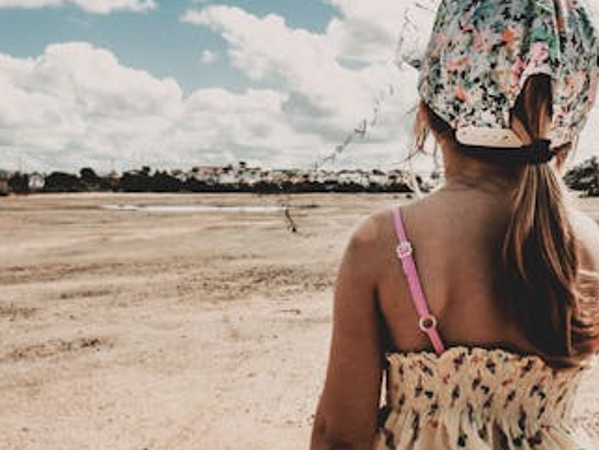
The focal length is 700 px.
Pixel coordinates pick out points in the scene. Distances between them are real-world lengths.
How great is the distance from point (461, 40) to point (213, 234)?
21043 millimetres

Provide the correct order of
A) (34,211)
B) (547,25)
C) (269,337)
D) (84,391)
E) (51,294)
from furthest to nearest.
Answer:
(34,211)
(51,294)
(269,337)
(84,391)
(547,25)

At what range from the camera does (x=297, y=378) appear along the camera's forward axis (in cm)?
713

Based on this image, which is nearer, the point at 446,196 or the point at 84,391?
the point at 446,196

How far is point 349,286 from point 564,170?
627 mm

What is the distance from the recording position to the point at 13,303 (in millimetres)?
11690

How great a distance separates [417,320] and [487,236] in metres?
0.23

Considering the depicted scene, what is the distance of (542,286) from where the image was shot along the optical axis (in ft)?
4.72

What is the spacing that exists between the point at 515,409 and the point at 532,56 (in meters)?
0.78

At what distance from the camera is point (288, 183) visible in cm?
6302

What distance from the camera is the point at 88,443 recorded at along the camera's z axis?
5.98 metres

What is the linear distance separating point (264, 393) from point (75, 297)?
6.12m

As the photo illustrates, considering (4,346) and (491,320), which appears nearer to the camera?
(491,320)

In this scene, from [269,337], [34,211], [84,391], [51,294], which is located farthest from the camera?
[34,211]

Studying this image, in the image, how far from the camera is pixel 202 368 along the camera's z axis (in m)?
7.71

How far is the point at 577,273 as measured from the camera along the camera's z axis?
4.86ft

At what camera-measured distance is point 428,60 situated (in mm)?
1572

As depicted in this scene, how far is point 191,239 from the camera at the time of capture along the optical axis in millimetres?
20826

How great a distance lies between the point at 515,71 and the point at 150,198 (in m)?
53.8

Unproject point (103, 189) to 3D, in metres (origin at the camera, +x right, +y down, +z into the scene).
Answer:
(-18.40, -3.72, 71.79)

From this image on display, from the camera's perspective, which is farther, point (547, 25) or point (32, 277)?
point (32, 277)

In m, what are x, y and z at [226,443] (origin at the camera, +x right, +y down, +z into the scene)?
(-0.51, 1.64, 5.73)

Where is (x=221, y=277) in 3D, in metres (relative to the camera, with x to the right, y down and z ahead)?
(-1.36, 0.92, 13.56)
